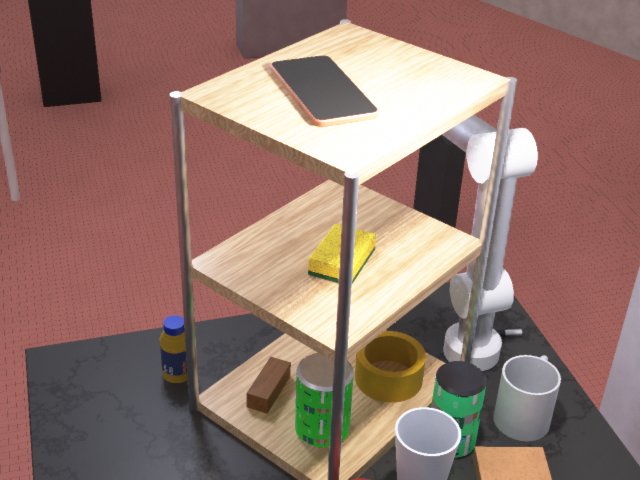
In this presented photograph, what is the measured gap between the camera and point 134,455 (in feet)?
4.15

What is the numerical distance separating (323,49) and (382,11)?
11.197ft

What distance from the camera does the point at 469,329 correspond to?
4.382ft

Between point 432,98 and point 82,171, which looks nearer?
point 432,98

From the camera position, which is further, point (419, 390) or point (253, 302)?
point (419, 390)

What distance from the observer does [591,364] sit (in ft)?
8.15

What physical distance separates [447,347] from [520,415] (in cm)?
18.0

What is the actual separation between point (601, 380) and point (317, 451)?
1.39 m

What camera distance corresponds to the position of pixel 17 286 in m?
2.67

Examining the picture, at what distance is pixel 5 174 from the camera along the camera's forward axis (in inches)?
124.45

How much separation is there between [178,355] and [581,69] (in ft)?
10.14

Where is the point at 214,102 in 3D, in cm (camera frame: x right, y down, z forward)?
(-11.6, -15.2, 104.9)

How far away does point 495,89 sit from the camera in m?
1.10

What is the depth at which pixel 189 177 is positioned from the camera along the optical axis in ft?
10.45

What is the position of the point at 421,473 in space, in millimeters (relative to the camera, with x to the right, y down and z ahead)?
(123, 284, 1156)

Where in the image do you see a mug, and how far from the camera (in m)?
(524, 407), 1.275 m

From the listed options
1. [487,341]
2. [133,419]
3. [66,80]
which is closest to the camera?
[133,419]

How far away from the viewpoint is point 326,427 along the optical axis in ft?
4.06
